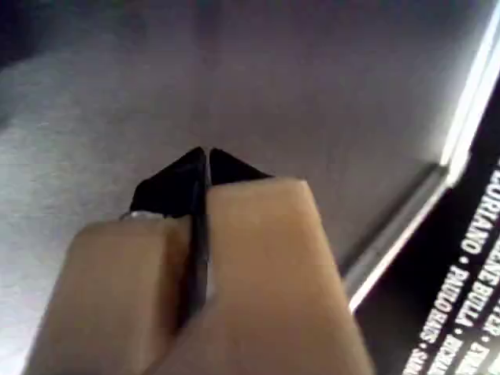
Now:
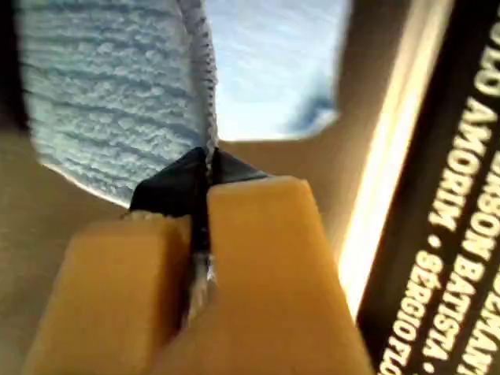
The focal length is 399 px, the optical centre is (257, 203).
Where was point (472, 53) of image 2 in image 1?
out of view
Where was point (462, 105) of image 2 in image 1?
out of view
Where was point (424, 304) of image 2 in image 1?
out of view
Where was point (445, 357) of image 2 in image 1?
out of view
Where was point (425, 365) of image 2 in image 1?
out of view
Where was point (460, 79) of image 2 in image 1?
out of view
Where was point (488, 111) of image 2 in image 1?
out of view
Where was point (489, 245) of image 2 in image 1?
out of view
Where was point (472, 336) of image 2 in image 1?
out of view
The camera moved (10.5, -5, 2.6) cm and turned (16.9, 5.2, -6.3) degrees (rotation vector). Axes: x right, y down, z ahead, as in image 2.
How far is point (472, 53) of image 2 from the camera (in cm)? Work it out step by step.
In image 1: out of view, so can't triangulate
Estimated depth ≈ 41.6 cm
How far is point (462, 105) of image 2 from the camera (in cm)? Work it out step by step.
In image 1: out of view, so can't triangulate
Estimated depth ≈ 43.3 cm
